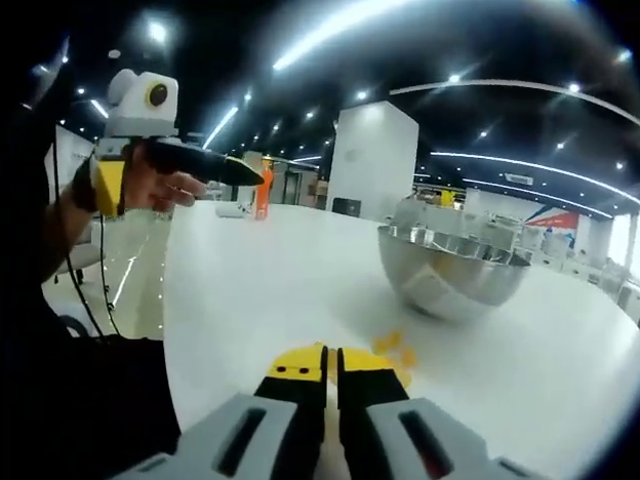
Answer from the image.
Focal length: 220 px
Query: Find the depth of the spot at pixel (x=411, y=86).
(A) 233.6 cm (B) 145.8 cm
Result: (A) 233.6 cm
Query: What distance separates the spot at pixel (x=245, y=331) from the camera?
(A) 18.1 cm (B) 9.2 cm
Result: (A) 18.1 cm
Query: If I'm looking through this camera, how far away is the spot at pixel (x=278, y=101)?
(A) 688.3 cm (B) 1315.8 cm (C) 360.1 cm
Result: (C) 360.1 cm
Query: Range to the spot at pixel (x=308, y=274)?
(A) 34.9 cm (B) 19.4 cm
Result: (A) 34.9 cm
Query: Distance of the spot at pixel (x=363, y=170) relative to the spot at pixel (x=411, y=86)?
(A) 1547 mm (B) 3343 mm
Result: (A) 1547 mm
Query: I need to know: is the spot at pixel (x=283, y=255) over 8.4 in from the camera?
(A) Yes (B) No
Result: (A) Yes
